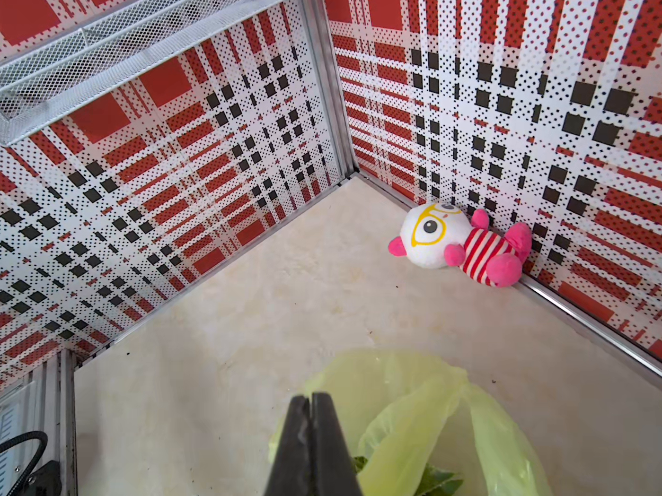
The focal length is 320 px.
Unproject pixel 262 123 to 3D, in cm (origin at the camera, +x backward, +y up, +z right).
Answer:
(-64.0, 23.8, -14.2)

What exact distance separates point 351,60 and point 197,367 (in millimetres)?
593

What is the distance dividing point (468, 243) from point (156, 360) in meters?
0.575

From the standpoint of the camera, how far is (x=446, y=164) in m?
0.567

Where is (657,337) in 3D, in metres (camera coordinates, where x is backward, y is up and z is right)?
(-0.443, -0.108, 0.418)

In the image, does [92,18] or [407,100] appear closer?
[92,18]

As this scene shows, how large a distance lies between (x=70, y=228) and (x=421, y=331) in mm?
622

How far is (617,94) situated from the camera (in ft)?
1.049

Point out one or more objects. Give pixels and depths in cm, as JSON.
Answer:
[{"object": "white-and-pink plush", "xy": [460, 244], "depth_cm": 50.0}]

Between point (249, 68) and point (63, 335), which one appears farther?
point (63, 335)

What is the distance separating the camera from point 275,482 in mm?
64

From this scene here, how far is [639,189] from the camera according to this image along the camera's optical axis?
356mm

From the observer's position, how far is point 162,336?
1.986 ft

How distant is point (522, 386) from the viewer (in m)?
0.436

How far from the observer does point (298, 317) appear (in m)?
0.566

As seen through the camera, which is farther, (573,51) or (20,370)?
(20,370)

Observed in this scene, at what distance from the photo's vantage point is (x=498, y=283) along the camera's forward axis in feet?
1.578

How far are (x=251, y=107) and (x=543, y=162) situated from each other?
19.29 inches
